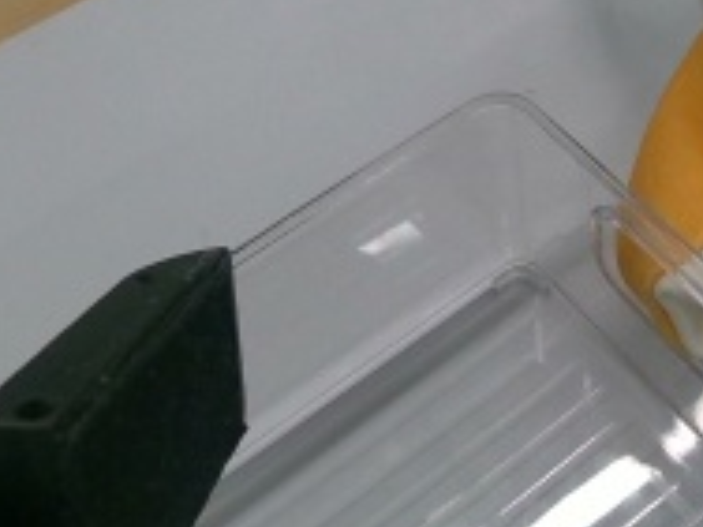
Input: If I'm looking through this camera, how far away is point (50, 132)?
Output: 33.6 cm
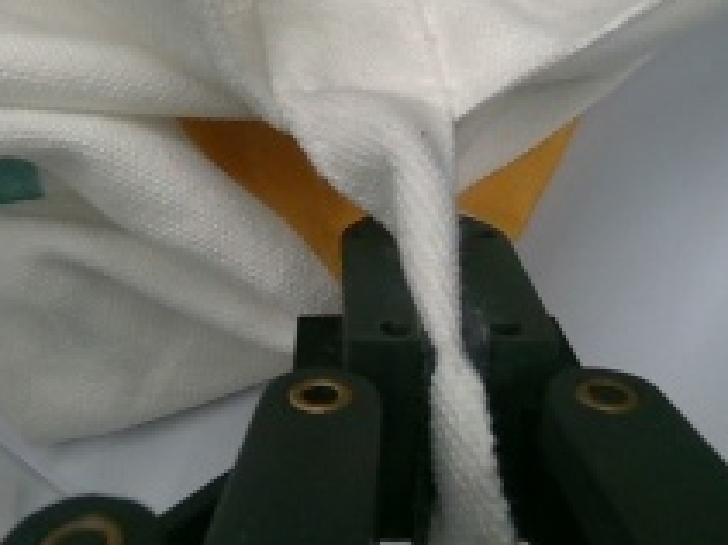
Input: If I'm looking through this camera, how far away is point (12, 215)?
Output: 10.2 cm
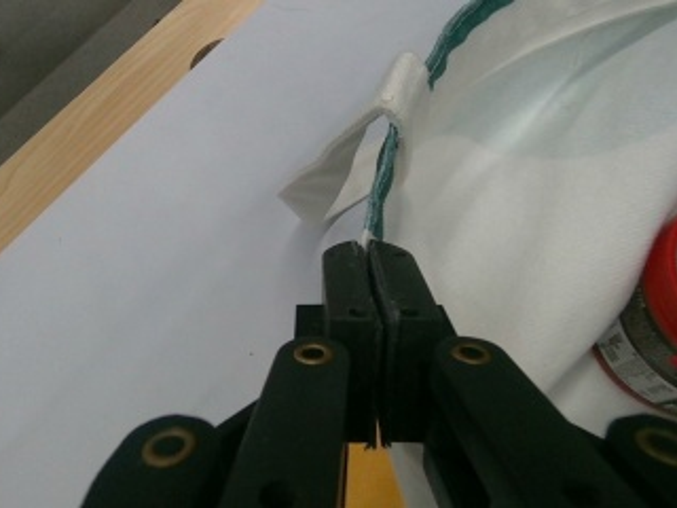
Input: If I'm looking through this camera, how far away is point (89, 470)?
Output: 21.5 cm
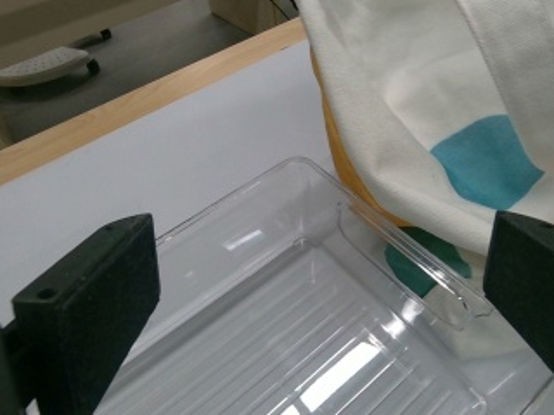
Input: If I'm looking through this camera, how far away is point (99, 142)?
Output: 37.8 cm
